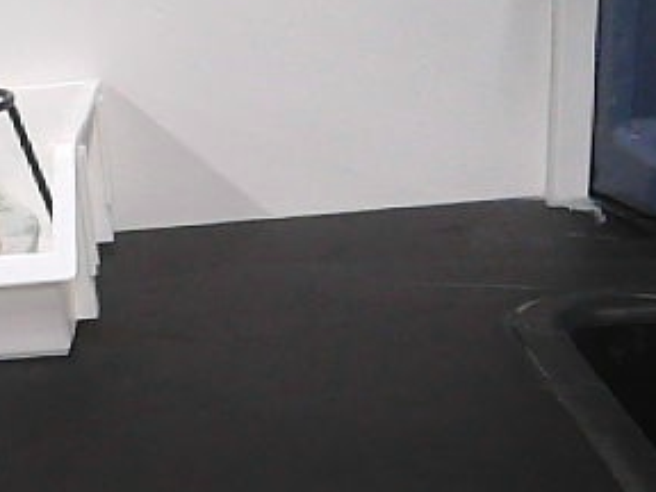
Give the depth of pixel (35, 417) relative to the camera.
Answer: ~21.7 in
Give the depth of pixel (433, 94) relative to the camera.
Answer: ~32.2 in
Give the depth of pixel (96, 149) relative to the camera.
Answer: ~29.8 in
